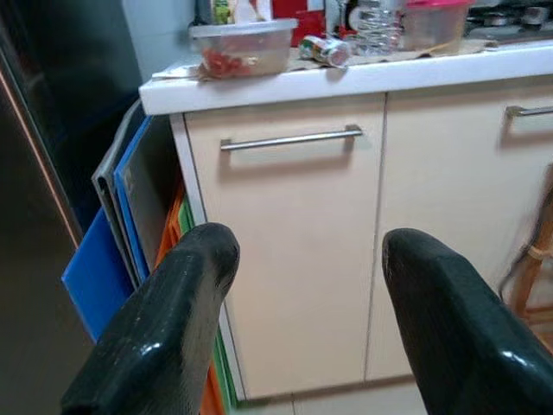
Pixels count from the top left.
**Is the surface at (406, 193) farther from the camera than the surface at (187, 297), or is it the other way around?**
I think the surface at (406, 193).

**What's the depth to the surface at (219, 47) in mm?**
I'd estimate 432 millimetres.

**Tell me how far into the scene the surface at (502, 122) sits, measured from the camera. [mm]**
Its depth is about 551 millimetres.

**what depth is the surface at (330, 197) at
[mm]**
That's 588 millimetres.

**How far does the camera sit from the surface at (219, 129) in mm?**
Close to 507 millimetres.

